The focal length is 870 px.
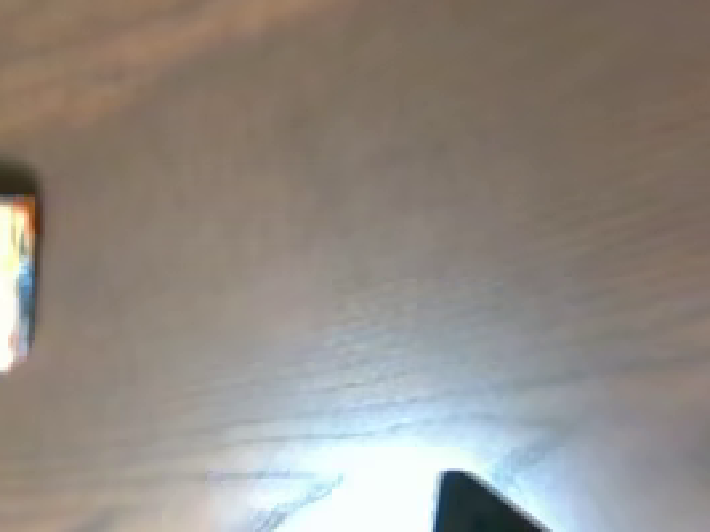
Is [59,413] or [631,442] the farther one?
[59,413]

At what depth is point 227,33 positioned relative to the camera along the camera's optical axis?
0.351 meters

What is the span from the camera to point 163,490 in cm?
37.9

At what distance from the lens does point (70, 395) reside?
1.257 ft

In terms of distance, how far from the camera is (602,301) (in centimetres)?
33.6

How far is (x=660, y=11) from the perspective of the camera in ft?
1.058

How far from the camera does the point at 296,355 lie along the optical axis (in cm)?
36.0

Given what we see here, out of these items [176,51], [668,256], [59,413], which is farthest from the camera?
[59,413]

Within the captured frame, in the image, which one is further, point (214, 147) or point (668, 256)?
point (214, 147)

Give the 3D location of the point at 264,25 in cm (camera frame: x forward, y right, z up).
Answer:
(34.8, -3.7, 9.7)

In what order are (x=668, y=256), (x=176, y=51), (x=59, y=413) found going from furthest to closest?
(x=59, y=413)
(x=176, y=51)
(x=668, y=256)

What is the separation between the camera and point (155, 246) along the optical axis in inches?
14.44

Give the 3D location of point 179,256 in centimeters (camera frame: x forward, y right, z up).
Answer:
(36.5, -7.6, 0.4)

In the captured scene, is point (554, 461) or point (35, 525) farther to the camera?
point (35, 525)

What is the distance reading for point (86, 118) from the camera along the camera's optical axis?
0.367 meters

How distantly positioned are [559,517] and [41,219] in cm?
24.6

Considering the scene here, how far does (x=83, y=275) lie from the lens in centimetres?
37.5

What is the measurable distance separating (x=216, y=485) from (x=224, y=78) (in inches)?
6.85

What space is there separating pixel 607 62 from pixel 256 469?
207mm

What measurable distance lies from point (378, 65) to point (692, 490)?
18.9cm

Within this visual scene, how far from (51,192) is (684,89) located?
25.2cm

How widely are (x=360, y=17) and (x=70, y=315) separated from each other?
0.592ft

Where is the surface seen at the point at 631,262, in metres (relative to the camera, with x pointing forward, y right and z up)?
(0.333, 0.094, 0.002)
